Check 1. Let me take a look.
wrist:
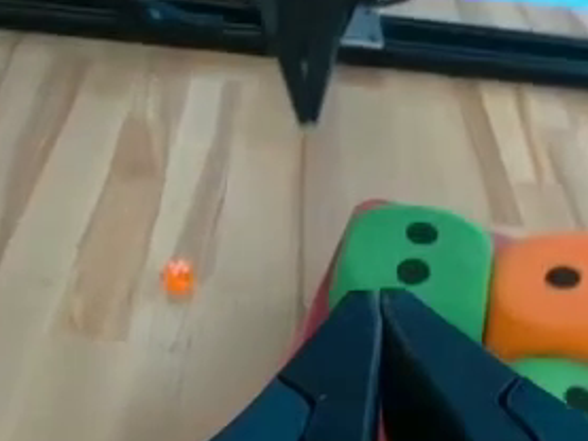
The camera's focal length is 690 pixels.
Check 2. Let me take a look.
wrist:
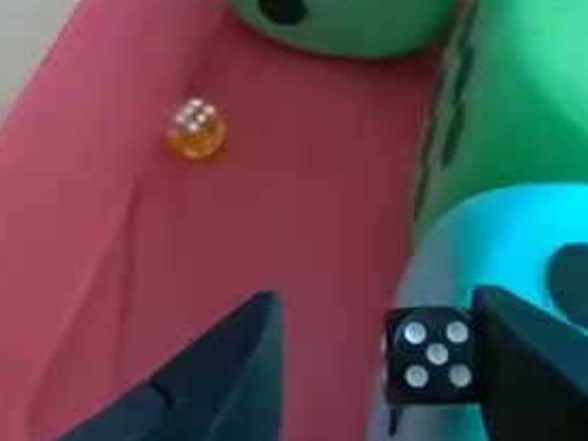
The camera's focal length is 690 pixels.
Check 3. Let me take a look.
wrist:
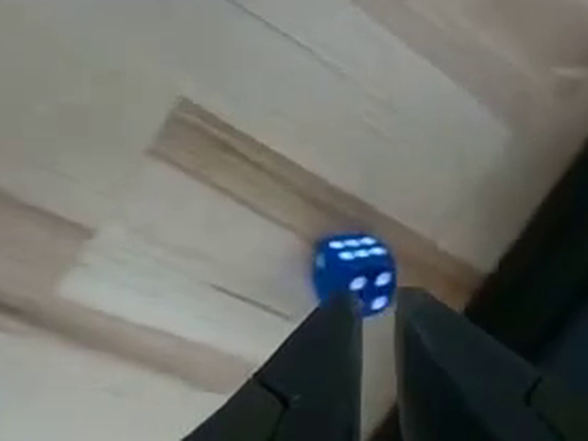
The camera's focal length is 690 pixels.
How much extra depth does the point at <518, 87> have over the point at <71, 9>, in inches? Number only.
1.7
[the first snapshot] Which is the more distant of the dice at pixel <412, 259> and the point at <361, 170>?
point at <361, 170>
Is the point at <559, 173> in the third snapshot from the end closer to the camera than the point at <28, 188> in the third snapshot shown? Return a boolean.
False
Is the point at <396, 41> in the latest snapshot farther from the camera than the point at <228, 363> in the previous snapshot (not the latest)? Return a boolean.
True
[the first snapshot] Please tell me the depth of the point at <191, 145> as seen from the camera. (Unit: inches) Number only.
21.2
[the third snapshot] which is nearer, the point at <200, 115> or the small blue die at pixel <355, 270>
point at <200, 115>
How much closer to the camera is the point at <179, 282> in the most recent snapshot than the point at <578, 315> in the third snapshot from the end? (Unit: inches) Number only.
7.2
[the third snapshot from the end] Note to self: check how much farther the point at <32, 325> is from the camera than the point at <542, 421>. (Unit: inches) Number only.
13.3
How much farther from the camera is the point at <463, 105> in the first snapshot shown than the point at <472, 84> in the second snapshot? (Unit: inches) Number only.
18.0
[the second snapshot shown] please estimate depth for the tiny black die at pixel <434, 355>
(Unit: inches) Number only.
4.1
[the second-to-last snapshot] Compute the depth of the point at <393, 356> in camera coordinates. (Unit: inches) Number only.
4.1
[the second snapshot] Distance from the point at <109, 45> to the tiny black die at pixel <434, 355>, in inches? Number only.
4.8
